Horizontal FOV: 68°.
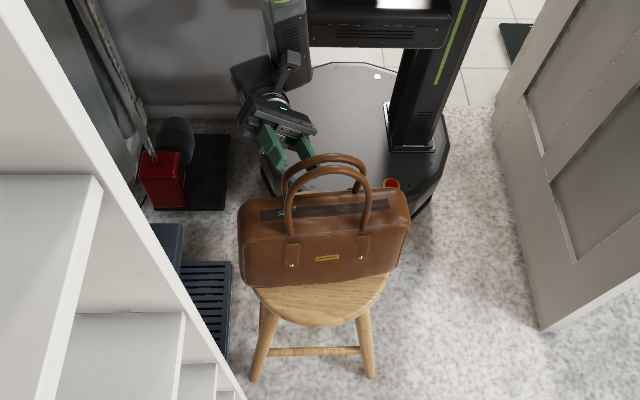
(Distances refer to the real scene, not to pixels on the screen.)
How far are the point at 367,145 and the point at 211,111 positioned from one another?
614mm

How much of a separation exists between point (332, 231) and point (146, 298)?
0.351 meters

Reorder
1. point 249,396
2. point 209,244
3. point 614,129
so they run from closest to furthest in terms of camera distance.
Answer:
point 614,129 → point 249,396 → point 209,244

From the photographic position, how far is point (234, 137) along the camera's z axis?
1.632 m

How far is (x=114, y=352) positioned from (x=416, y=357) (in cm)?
98.5

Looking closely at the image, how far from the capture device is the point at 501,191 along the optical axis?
157.1 centimetres

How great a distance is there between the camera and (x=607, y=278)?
41.23 inches

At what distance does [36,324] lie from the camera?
221mm

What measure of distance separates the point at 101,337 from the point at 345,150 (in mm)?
940

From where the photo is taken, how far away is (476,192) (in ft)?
5.132

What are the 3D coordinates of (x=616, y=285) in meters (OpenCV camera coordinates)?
(0.638, 0.184, 1.017)

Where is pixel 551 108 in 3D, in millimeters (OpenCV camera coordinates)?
(651, -257, 1329)

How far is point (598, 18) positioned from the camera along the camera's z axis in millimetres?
1127

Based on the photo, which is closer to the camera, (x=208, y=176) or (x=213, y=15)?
(x=213, y=15)

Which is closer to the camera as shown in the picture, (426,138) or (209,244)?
(426,138)

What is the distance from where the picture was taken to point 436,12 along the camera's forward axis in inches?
35.00

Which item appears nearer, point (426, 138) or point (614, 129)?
point (614, 129)

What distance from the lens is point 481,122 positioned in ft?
5.648

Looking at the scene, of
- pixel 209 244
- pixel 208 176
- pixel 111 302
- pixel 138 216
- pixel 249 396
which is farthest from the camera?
pixel 208 176

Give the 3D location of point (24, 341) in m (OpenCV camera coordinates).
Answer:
(-0.136, 0.065, 0.217)

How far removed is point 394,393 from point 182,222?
788 millimetres

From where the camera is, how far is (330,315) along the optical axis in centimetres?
87.2

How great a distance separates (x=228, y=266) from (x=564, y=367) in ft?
3.149
